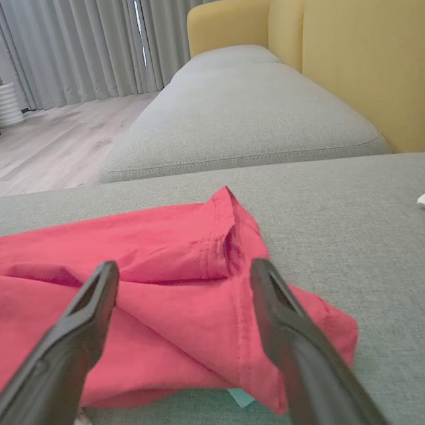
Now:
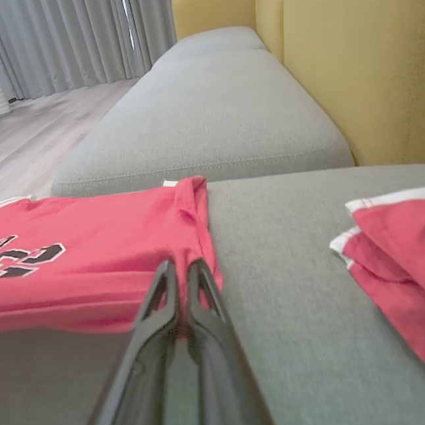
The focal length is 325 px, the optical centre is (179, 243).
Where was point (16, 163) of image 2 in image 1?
[34, 167]
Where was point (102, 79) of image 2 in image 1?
[114, 93]
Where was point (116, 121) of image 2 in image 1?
[156, 118]
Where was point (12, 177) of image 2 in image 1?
[32, 180]
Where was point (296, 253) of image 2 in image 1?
[386, 208]
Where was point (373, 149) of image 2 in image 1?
[412, 141]
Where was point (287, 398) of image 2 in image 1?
[419, 308]
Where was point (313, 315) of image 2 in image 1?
[419, 251]
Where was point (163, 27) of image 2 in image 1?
[175, 46]
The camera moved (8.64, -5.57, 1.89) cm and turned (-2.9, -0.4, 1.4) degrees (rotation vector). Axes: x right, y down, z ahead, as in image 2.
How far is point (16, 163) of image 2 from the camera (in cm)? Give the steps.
In image 1: (34, 167)
Lens distortion: small
With the camera's turn undone = (34, 167) rotated by (2.9, 0.4, -1.4) degrees = (33, 153)
Shift in x = 33 - 16 = 17 px
Pixels from centre = 33 - 179 = -146 px
Depth = (focal length * move right - pixels from centre * move ahead) / shift = (325 * 8.64 - (-146) * 1.89) / 17 = (2808 - (-275.94)) / 17 = 3083.94 / 17 = 181.4 cm
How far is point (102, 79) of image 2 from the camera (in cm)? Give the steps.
In image 1: (114, 93)
Lens distortion: small
With the camera's turn undone = (114, 93) rotated by (2.9, 0.4, -1.4) degrees = (111, 74)
Shift in x = 111 - 102 = 9 px, too small to triangulate
Estimated depth ≈ 341.2 cm
